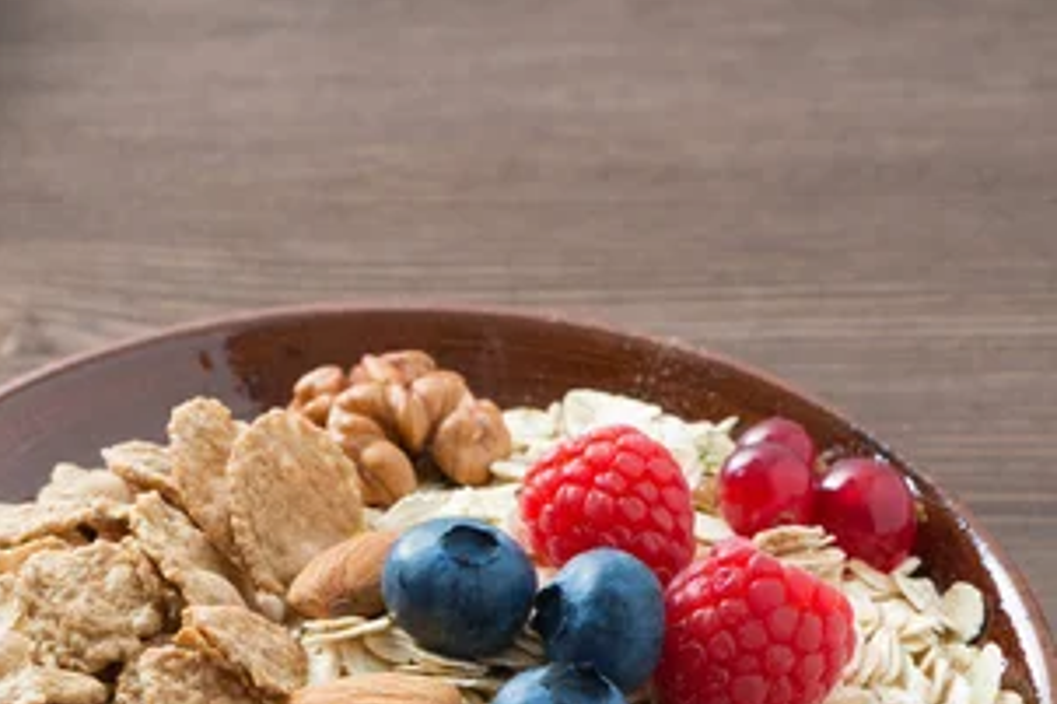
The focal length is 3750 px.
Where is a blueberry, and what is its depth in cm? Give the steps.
Pixel: (460, 586)
Edge pixels: (386, 558), (526, 611)
Size in pixels = √((526 − 386)² + (611 − 558)²) = 150 px
Actual size ≈ 1.7 cm
Depth = focal length × actual size ÷ size in pixels = 3750 × 1.7 ÷ 150 = 42.5 cm
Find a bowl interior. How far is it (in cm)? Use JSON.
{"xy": [264, 383], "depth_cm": 48.3}
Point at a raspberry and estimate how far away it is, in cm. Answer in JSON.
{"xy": [750, 646], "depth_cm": 41.2}
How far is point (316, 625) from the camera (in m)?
0.43
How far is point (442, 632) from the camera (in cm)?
42.2
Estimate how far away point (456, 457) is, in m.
0.46
